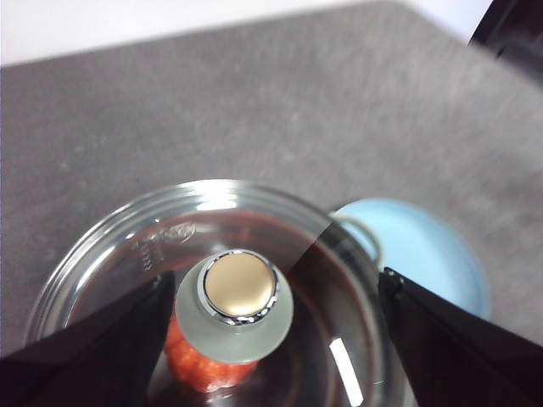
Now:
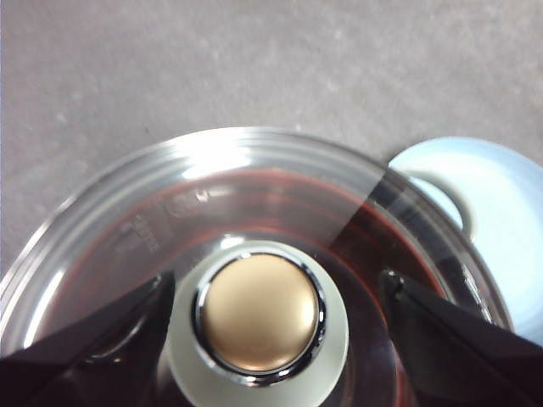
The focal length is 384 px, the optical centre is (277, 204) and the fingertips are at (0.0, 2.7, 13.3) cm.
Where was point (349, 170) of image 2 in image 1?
[301, 216]
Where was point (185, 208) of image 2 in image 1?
[177, 237]
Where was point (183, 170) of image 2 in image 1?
[180, 208]
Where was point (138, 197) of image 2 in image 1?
[146, 224]
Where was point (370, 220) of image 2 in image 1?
[318, 257]
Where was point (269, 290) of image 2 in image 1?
[247, 273]
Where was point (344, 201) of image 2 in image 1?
[299, 241]
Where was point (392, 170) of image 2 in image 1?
[336, 220]
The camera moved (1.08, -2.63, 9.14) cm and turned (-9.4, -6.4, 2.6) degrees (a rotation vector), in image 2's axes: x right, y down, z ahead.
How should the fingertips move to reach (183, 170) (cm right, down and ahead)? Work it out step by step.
Match in image 1: (180, 208)
Lens distortion: small
With the camera's turn undone = (180, 208) rotated by (9.4, 6.4, -2.6) degrees = (223, 149)
Disparity in x = 223 - 183 = 40 px
Pixels from centre = 223 - 277 = -54 px
Depth = (focal length × move right - pixels from centre × move ahead) / disparity = (384 × 1.08 - (-54) × 9.14) / 40 = (414.72 - (-493.56)) / 40 = 908.28 / 40 = 22.7 cm
Right of the camera = (x - centre x) × depth / focal length = (183 - 277) × 22.7 / 384 = -5.6 cm
Down from the camera = (y - centre y) × depth / focal length = (170 - 204) × 22.7 / 384 = -2.0 cm
From the fingertips = (right, down, depth) - fingertips = (-5.6, -2.0, 22.7) - (0.0, 2.7, 13.3) = (-5.6, -4.7, 9.4) cm
If I closed now, would that point be between the fingertips? no
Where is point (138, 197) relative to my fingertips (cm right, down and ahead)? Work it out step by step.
Match in image 1: (146, 224)
Lens distortion: small
With the camera's turn undone = (146, 224) rotated by (9.4, 6.4, -2.6) degrees = (192, 166)
Disparity in x = 192 - 138 = 54 px
Pixels from centre = 192 - 277 = -85 px
Depth = (focal length × move right - pixels from centre × move ahead) / disparity = (384 × 1.08 - (-85) × 9.14) / 54 = (414.72 - (-776.9)) / 54 = 1191.62 / 54 = 22.1 cm
Right of the camera = (x - centre x) × depth / focal length = (138 - 277) × 22.1 / 384 = -8.0 cm
Down from the camera = (y - centre y) × depth / focal length = (197 - 204) × 22.1 / 384 = -0.4 cm
From the fingertips = (right, down, depth) - fingertips = (-8.0, -0.4, 22.1) - (0.0, 2.7, 13.3) = (-8.0, -3.1, 8.8) cm
If I closed now, would that point be between the fingertips? no
